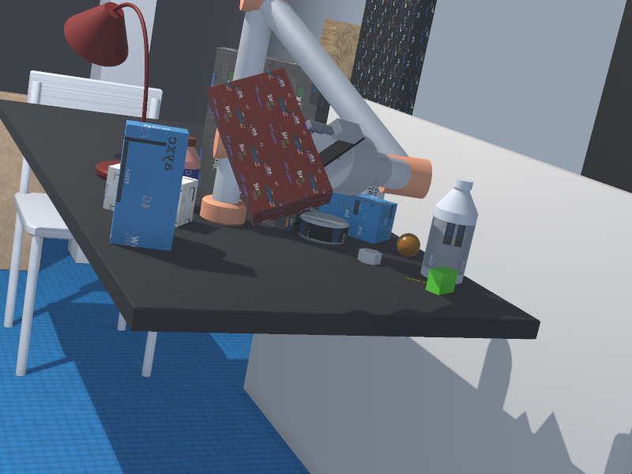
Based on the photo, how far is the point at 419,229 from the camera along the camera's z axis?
205.3 cm

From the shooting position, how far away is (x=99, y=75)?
364.5cm

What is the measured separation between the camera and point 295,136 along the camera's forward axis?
1069 mm

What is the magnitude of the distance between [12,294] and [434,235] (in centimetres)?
198.3

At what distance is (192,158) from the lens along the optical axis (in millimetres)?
1535

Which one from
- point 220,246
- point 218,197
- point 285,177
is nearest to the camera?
point 285,177

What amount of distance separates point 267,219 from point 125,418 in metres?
1.66

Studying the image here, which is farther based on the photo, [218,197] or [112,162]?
[112,162]

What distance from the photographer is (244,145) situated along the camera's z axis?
105.9 centimetres

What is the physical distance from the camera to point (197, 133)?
2416mm

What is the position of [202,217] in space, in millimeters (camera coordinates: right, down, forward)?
(-188, -32, 1510)

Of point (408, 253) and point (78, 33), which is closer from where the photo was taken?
point (408, 253)

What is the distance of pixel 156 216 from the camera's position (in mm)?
1277

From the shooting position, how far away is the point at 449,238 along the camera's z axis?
1398 mm

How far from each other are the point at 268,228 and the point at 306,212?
0.231ft

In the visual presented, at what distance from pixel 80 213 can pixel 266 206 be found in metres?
0.48

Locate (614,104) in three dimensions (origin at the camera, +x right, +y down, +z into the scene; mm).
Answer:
(835, -370, 2548)
